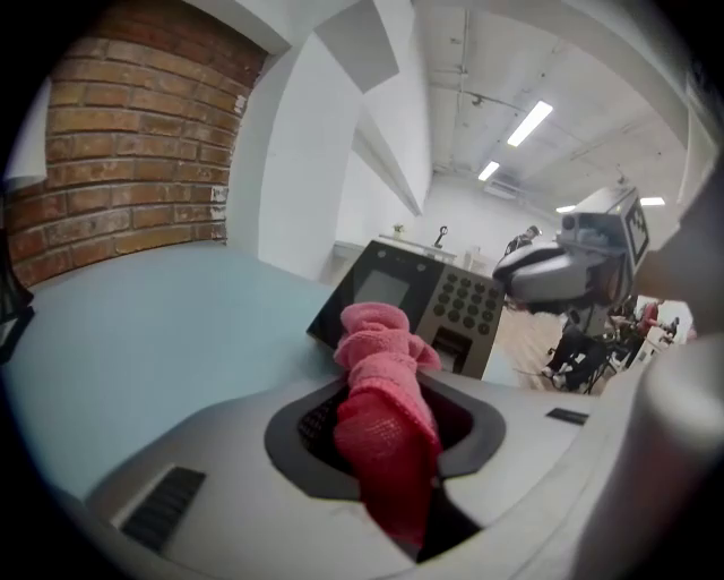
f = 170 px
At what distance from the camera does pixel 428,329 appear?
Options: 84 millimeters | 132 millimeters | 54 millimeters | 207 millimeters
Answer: 132 millimeters
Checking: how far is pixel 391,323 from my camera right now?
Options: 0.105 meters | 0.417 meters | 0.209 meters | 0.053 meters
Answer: 0.105 meters
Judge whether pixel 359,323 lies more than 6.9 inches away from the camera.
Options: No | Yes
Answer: No
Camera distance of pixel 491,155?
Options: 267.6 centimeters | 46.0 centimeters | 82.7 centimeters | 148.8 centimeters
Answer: 267.6 centimeters
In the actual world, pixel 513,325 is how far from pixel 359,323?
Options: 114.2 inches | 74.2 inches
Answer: 114.2 inches
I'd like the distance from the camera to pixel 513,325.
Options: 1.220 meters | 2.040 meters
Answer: 2.040 meters
